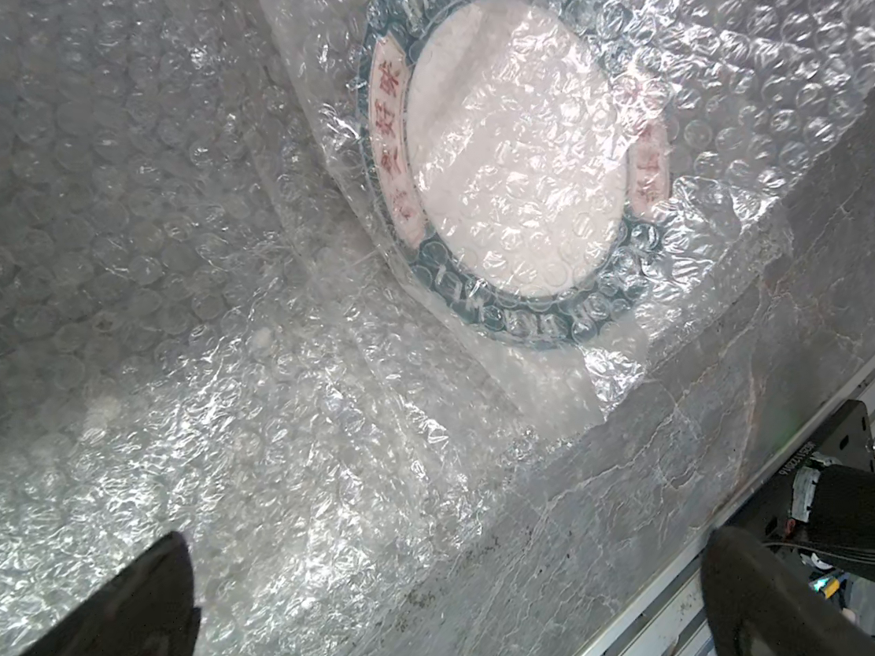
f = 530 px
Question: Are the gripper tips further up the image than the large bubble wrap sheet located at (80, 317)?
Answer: No.

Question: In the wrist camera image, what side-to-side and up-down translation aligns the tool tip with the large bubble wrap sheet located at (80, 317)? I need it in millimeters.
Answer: Left: 114 mm, then up: 6 mm.

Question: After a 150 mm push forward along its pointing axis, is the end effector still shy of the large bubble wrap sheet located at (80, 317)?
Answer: No.

